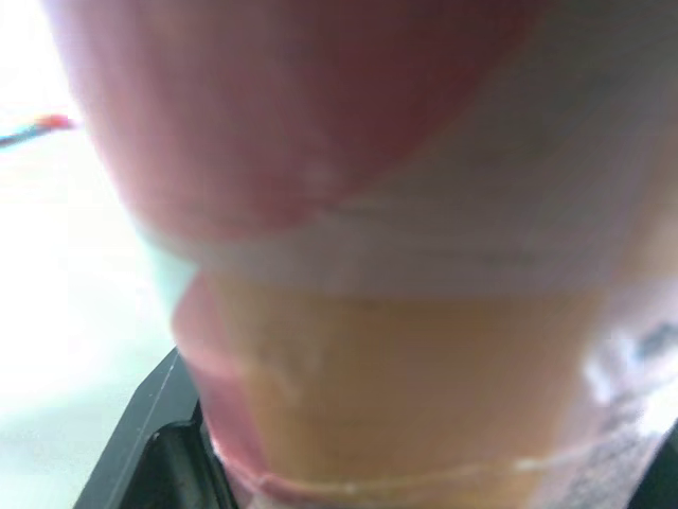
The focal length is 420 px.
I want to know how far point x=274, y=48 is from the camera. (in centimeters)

Approximately 8.5 centimeters.

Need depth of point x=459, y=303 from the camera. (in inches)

It's roughly 3.0 inches from the lens.

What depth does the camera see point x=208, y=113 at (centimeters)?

Somewhere near 9.6 centimeters.

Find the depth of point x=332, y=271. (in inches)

Estimated at 3.3 inches.

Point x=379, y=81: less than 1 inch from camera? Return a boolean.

False

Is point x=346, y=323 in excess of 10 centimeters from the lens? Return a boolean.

False

